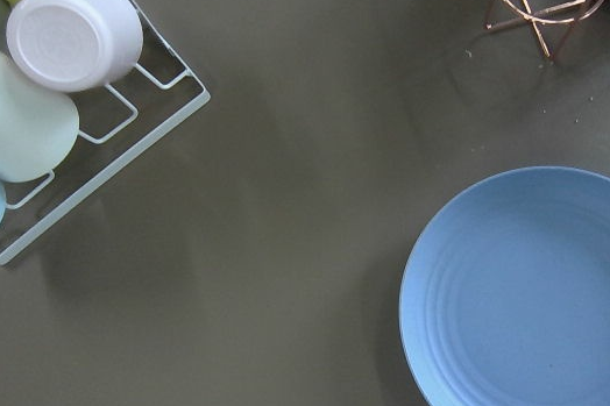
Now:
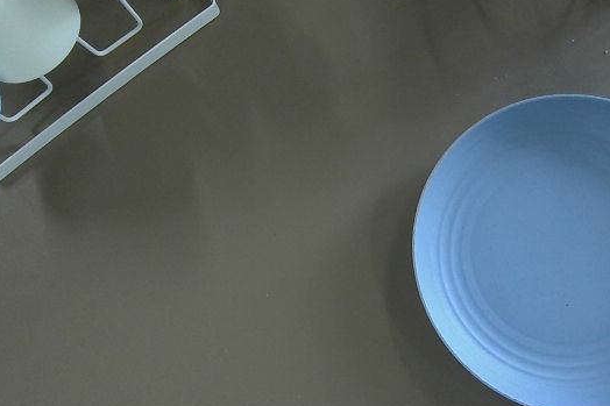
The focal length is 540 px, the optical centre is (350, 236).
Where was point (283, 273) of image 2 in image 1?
[278, 345]
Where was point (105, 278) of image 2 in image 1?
[107, 356]
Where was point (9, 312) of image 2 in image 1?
[16, 392]
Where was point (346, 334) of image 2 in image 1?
[340, 402]
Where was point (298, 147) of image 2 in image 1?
[289, 222]
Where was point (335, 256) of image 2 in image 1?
[328, 326]
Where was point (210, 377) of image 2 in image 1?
out of view
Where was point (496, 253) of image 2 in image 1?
[481, 317]
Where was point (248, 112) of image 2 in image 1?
[240, 190]
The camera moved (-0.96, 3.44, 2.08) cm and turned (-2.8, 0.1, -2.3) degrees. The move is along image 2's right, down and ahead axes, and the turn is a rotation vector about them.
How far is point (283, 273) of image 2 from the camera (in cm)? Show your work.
In image 1: (278, 345)
Lens distortion: small
With the camera's turn undone = (278, 345) rotated by (2.8, -0.1, 2.3) degrees = (274, 315)
Parallax in y = 315 − 273 = 42 px
Pixels from centre = 315 − 236 = 79 px
Depth = (focal length × move down − pixels from centre × move ahead) ÷ parallax = (540 × 3.44 − 79 × 2.08) ÷ 42 = (1857.6 − 164.32) ÷ 42 = 1693.28 ÷ 42 = 40.3 cm
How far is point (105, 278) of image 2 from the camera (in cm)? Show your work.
In image 1: (107, 356)
Lens distortion: small
With the camera's turn undone = (107, 356) rotated by (2.8, -0.1, 2.3) degrees = (104, 319)
Parallax in y = 319 − 278 = 41 px
Pixels from centre = 319 − 236 = 83 px
Depth = (focal length × move down − pixels from centre × move ahead) ÷ parallax = (540 × 3.44 − 83 × 2.08) ÷ 41 = (1857.6 − 172.64) ÷ 41 = 1684.96 ÷ 41 = 41.1 cm
